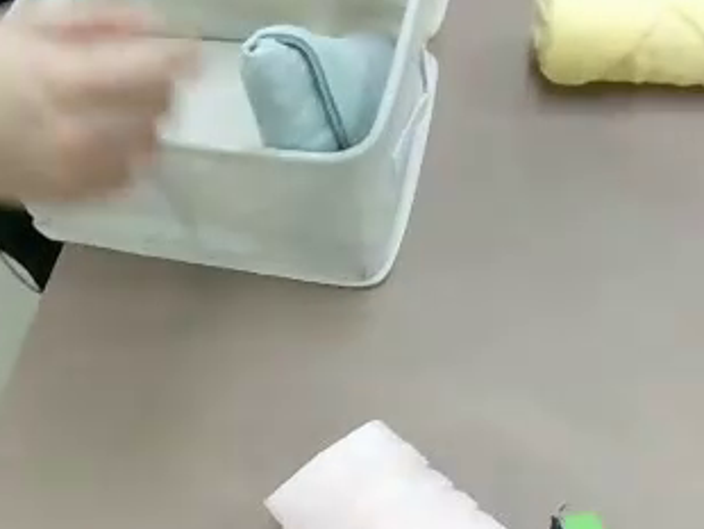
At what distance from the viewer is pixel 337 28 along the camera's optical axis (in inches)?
25.14

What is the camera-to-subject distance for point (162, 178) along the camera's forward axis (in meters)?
0.48

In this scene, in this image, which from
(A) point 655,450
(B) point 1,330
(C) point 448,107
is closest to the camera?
(A) point 655,450

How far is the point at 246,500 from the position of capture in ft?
1.61

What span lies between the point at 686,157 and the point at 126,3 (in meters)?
0.47

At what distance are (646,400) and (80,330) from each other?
0.39 meters

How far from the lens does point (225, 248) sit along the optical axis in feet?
1.80

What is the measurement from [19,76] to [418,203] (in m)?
0.32

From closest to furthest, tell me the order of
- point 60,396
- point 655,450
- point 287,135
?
1. point 287,135
2. point 655,450
3. point 60,396

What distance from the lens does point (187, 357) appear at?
54.1cm

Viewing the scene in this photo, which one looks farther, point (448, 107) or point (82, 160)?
point (448, 107)

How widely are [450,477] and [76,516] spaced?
0.24 m

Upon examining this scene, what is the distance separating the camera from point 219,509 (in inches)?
19.29

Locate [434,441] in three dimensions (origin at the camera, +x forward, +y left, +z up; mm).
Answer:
(503, -53, -109)

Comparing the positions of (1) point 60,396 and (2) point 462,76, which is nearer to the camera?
(1) point 60,396

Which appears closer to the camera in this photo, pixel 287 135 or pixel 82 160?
pixel 82 160

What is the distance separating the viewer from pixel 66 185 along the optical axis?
0.35m

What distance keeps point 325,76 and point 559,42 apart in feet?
0.72

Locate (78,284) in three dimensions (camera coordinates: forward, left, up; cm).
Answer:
(57.4, 19.8, -1.4)

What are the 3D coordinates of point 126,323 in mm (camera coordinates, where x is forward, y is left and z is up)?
(556, 157, -41)

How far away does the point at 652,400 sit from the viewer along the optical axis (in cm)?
50.5

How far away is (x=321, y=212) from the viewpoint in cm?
48.3

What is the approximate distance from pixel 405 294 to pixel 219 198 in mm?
144
